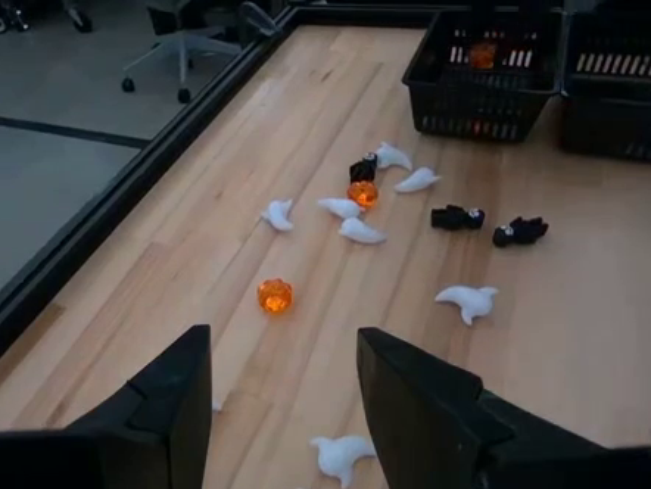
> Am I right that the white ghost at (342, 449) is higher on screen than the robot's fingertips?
no
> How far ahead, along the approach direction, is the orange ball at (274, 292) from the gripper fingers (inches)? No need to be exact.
7 inches
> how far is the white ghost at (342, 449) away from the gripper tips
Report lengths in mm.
149 millimetres
